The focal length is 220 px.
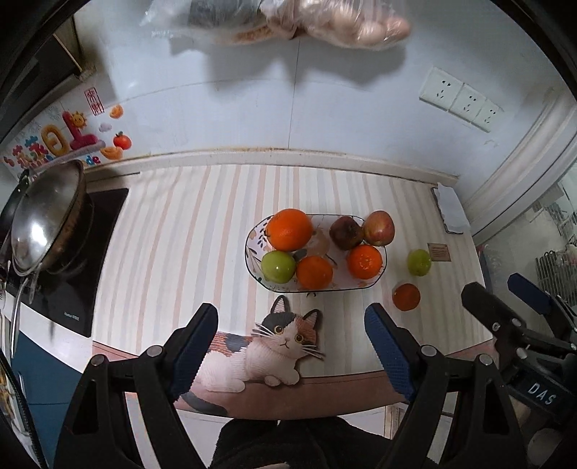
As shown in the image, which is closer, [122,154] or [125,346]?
[125,346]

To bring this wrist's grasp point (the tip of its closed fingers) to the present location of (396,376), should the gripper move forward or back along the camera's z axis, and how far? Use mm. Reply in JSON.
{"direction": "back", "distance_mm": 62}

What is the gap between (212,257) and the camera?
1.336 feet

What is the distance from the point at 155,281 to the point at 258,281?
21.2 centimetres

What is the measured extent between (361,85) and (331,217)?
0.915 feet

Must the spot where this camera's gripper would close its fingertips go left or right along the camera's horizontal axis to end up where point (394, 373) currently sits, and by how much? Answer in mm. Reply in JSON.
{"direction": "right", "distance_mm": 42}

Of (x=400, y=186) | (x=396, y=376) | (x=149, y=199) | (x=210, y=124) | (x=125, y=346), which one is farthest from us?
(x=400, y=186)

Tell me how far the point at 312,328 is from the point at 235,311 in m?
0.138

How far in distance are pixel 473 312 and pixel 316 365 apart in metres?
0.299

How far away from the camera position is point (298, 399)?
0.308 metres

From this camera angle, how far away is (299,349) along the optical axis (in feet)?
1.141

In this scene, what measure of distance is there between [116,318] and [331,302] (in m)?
0.436

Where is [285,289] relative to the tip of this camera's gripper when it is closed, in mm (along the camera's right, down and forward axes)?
(-8, 40, 236)

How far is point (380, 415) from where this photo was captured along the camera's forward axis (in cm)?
87.5

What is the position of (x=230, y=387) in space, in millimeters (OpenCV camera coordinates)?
(-102, 240, 308)

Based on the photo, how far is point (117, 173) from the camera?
474 mm

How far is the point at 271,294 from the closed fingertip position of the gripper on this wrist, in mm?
264

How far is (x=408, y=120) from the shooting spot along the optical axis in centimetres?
38.6

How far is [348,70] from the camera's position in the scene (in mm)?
299

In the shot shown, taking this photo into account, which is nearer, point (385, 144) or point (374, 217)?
point (374, 217)

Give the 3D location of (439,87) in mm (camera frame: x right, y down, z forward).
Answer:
(303, -323, 286)

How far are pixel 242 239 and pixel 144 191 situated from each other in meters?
0.308

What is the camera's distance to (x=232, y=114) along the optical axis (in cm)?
39.3

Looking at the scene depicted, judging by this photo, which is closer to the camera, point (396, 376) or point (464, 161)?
point (396, 376)

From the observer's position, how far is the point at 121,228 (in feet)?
1.360

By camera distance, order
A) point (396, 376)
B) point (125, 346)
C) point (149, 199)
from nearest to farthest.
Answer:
1. point (396, 376)
2. point (125, 346)
3. point (149, 199)

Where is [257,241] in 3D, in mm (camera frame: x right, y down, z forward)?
(-62, -8, 411)
